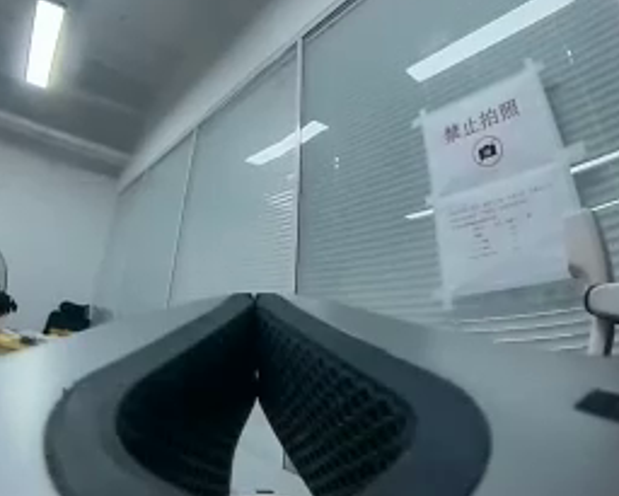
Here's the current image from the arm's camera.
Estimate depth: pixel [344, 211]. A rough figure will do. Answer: 1.1 m.
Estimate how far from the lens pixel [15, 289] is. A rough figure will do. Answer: 3.5 m.
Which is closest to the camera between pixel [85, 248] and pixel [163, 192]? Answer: Pixel [163, 192].
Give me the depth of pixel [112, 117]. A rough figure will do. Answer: 4.0 m.
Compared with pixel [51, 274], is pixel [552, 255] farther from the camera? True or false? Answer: False.
